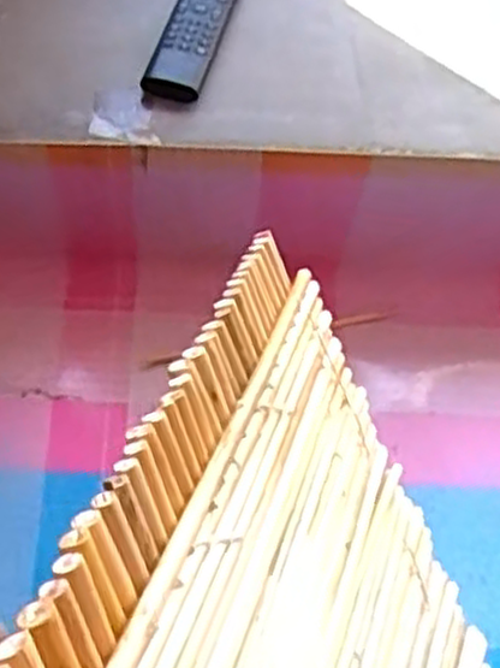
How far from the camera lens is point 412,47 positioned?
0.691 m

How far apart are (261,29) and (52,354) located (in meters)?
0.312

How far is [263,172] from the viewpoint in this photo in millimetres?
634

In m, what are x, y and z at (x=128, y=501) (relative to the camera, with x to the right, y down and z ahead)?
(-0.036, 0.049, 0.267)

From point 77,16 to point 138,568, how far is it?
0.521 meters

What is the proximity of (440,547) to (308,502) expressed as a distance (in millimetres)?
308

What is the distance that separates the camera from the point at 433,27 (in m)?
0.703

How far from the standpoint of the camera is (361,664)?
0.394 m

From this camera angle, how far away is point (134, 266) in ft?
2.309

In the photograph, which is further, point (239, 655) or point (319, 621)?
point (319, 621)

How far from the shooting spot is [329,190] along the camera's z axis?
25.94 inches

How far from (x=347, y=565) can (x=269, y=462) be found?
0.265 feet

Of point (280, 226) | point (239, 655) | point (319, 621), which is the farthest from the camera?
point (280, 226)

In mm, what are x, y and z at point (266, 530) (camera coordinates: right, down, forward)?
(5, 72, 341)

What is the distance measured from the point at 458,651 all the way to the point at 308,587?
16.6cm

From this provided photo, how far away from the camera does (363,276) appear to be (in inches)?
28.94

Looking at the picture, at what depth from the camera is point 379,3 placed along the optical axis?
70.6 cm

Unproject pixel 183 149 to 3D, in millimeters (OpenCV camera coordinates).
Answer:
(-47, -130, 628)

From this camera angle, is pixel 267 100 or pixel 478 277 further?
pixel 478 277

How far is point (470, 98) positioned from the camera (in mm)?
665

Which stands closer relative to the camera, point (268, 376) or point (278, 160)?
point (268, 376)

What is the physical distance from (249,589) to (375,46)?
487 mm

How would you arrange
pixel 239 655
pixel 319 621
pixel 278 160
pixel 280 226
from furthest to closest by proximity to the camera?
pixel 280 226 > pixel 278 160 > pixel 319 621 > pixel 239 655
